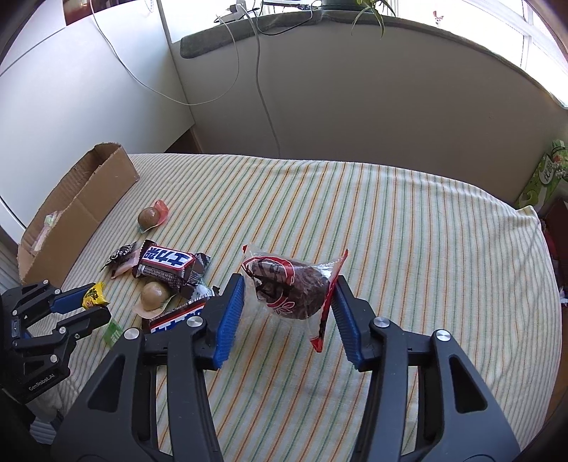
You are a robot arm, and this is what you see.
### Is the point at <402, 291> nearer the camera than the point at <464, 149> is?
yes

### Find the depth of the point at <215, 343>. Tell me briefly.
The point at <215, 343> sits 6.9 cm from the camera.

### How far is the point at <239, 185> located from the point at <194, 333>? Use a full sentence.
The straight-line distance between the point at <239, 185> and the point at <194, 333> is 18.5 cm.

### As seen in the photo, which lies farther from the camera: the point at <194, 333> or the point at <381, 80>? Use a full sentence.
Looking at the point at <194, 333> and the point at <381, 80>, the one further back is the point at <381, 80>.

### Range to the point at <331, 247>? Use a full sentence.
From the lens, the point at <331, 247> is about 17.1 cm away.

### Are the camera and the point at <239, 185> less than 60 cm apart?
yes

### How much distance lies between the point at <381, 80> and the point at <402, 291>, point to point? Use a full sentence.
Taking depth into account, the point at <381, 80> and the point at <402, 291> are 46.7 cm apart.

